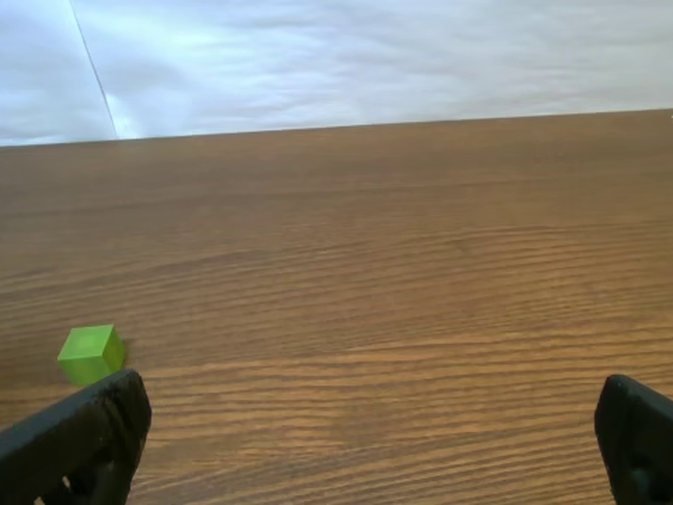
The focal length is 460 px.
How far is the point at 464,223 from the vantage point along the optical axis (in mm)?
422

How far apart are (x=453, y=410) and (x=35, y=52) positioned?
0.583 m

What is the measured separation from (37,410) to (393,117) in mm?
496

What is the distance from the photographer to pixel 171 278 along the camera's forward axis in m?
0.386

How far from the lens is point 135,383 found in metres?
0.098

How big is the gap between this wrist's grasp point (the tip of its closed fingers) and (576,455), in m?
0.208

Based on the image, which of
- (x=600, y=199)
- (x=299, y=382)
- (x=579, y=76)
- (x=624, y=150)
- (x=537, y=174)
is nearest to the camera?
(x=299, y=382)

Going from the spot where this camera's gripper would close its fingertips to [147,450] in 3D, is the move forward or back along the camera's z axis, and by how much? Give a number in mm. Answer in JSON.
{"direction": "forward", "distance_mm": 164}

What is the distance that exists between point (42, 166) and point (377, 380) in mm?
483

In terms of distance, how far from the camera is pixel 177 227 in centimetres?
44.2

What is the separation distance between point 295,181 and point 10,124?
0.373 meters

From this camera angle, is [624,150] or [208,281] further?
[624,150]

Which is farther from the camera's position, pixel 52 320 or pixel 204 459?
pixel 52 320

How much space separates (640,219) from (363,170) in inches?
11.10

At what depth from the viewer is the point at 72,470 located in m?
0.079

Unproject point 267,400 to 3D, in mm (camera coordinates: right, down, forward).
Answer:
(-42, 91, 284)

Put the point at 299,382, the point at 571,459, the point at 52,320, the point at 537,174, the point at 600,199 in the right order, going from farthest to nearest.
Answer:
the point at 537,174 > the point at 600,199 > the point at 52,320 > the point at 299,382 > the point at 571,459

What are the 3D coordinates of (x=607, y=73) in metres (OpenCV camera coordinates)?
(0.366, -0.241, 0.592)

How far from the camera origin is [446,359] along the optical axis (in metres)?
0.300

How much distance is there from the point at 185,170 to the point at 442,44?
0.342 m

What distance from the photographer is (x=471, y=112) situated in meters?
0.615

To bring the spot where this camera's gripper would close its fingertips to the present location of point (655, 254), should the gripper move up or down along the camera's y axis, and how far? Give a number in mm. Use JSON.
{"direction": "up", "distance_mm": 30}

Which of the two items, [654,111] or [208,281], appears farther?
[654,111]

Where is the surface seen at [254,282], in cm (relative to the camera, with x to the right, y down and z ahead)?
(-6.5, 2.4, 37.4)

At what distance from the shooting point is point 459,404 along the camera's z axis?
10.72 inches

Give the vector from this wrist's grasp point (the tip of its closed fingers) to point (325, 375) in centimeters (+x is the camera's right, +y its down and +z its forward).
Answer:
(-1.4, 4.8, 19.8)

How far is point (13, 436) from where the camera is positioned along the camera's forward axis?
0.075m
